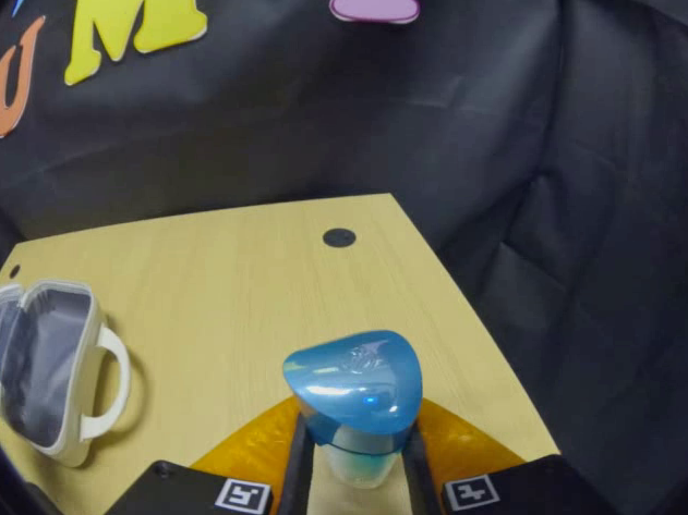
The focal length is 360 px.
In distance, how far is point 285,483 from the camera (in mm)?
76

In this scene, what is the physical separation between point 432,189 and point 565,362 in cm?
67.2

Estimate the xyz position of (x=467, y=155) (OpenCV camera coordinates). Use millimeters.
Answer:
(256, -240, 652)

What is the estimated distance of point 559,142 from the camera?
0.628 m

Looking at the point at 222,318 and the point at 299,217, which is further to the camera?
the point at 299,217

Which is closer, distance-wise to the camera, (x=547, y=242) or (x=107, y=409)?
(x=107, y=409)

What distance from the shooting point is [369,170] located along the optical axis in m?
0.632

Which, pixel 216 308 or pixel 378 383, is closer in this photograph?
pixel 378 383

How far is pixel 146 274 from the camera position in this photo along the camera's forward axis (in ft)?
1.524

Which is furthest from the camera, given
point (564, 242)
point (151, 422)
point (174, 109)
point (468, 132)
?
point (564, 242)

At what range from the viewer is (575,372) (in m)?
0.754

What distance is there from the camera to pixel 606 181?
0.564 m

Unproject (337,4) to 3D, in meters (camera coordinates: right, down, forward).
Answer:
(-0.016, -0.442, 0.392)

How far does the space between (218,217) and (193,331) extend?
285 mm

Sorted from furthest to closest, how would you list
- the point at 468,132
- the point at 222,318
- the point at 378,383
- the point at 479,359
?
the point at 468,132 → the point at 222,318 → the point at 479,359 → the point at 378,383

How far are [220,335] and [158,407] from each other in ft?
0.423

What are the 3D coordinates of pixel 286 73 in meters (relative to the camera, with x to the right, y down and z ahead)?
(-0.097, -0.336, 0.475)

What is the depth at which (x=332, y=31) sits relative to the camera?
43.2cm

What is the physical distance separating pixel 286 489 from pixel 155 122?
61.8cm

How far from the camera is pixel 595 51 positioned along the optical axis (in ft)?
1.455

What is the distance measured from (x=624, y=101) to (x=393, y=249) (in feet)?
2.006

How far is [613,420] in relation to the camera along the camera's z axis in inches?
25.27

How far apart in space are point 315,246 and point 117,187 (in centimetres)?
41.3
